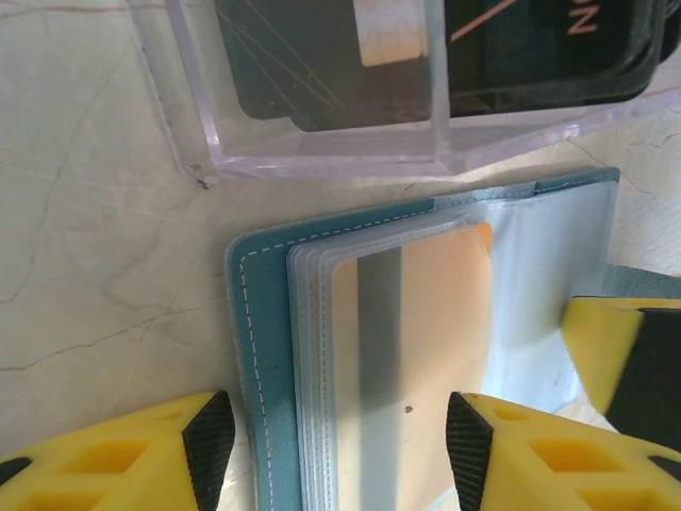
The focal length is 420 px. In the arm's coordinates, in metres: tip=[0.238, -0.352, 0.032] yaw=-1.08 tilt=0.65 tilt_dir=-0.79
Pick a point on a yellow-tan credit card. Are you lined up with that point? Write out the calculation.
Yellow-tan credit card: at (426, 351)
Where the gripper would land, going straight down: (335, 412)
Error right in the image: about 0.028 m
Error up in the image: about 0.006 m
Image right, in the arm's axes = (cos(yaw), sin(yaw)) = (cos(-1.08), sin(-1.08)) = (0.471, -0.882)
Image up, in the arm's axes = (-sin(yaw), cos(yaw)) = (0.882, 0.471)
Move = error right * image right + error up * image up = 0.028 * (0.471, -0.882) + 0.006 * (0.882, 0.471) = (0.018, -0.022) m
New position = tip + move = (0.238, -0.352) + (0.018, -0.022) = (0.256, -0.374) m
Distance to move = sqrt(0.018^2 + (-0.022)^2) = 0.028 m
Lined up (within 0.02 m)? 0.028 >= 0.02, so no
